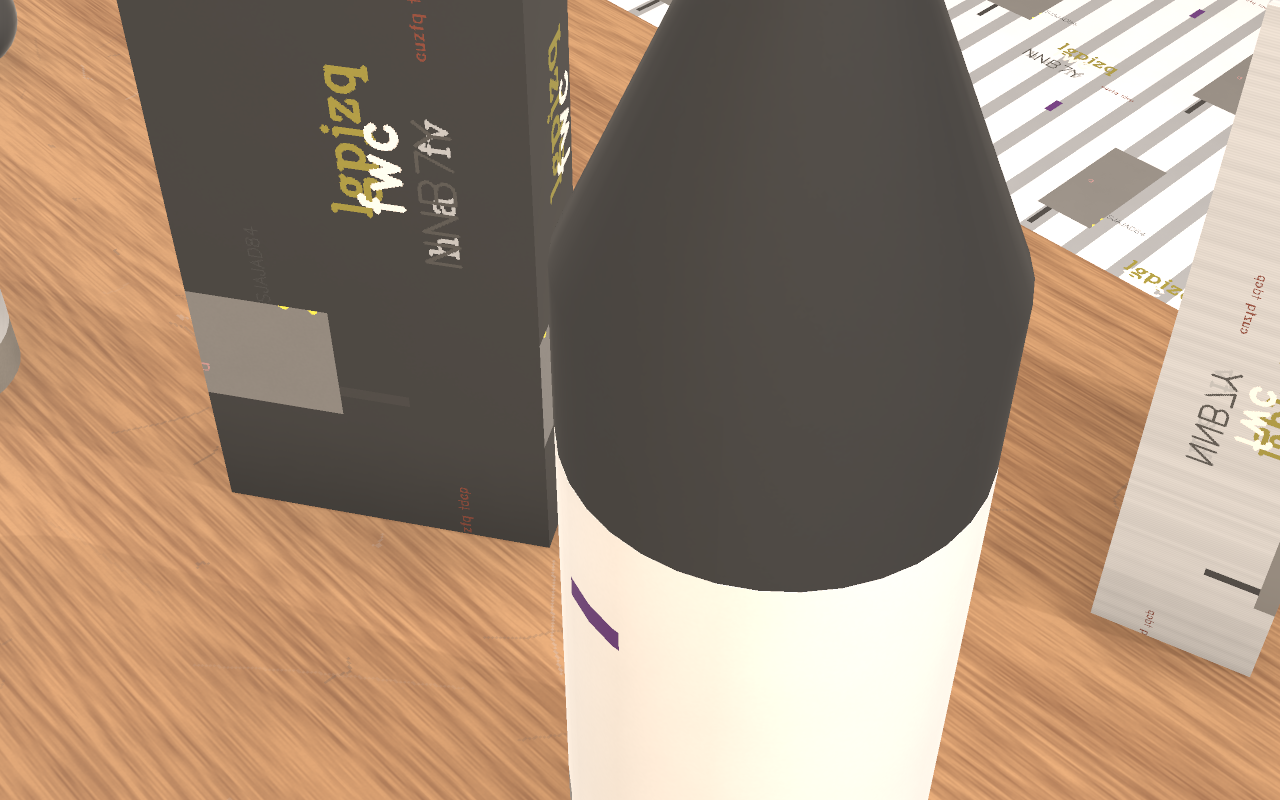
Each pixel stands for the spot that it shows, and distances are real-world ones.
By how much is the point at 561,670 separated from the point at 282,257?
0.127 m

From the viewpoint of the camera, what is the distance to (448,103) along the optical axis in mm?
372

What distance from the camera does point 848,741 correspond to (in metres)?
0.291

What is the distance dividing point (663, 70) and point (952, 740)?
24.1 centimetres

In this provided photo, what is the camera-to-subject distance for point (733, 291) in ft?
0.759

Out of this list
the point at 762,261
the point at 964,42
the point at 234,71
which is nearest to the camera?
the point at 762,261

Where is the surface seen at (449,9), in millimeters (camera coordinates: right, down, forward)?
(-40, -83, 356)

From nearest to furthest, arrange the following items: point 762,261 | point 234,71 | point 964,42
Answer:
point 762,261 < point 234,71 < point 964,42

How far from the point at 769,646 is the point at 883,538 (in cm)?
2.8

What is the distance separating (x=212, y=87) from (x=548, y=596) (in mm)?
161

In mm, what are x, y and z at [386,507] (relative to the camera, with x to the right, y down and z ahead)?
(-71, 30, 471)

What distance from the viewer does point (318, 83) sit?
0.377 m

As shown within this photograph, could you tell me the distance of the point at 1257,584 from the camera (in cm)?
41.5

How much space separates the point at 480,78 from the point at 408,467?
0.428ft

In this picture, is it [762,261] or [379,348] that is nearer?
[762,261]

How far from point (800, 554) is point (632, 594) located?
0.034 metres

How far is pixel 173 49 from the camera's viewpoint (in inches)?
14.93

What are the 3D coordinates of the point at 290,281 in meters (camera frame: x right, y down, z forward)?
(-0.087, -0.030, 0.420)

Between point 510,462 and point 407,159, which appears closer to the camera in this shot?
point 407,159

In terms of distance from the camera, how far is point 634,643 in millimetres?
283

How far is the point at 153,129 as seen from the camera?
1.301 ft

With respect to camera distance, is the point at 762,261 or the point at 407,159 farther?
the point at 407,159

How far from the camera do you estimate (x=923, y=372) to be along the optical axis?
0.779 ft
